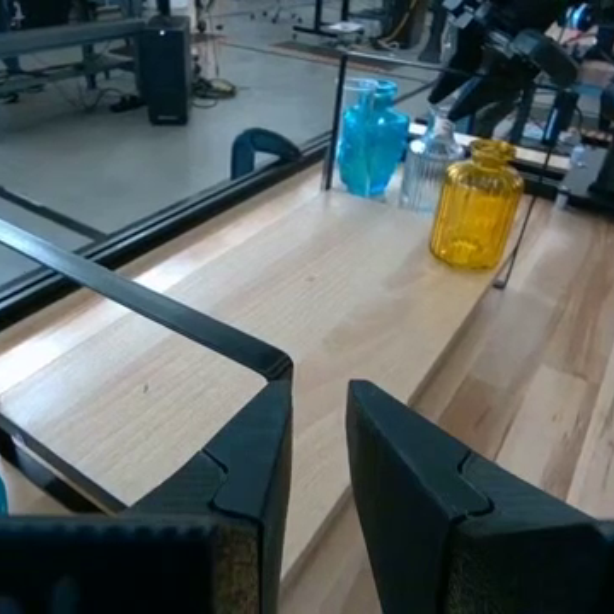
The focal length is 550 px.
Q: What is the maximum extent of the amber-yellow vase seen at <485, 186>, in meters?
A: Roughly 0.101 meters at its longest.
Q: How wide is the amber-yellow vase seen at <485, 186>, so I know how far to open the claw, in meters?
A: Around 0.058 meters across.
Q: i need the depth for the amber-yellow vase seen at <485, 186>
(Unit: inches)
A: That's 17.0 inches.
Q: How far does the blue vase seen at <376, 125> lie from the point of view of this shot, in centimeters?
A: About 63.2 centimeters.
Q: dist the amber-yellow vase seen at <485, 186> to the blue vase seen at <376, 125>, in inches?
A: It's about 9.3 inches.
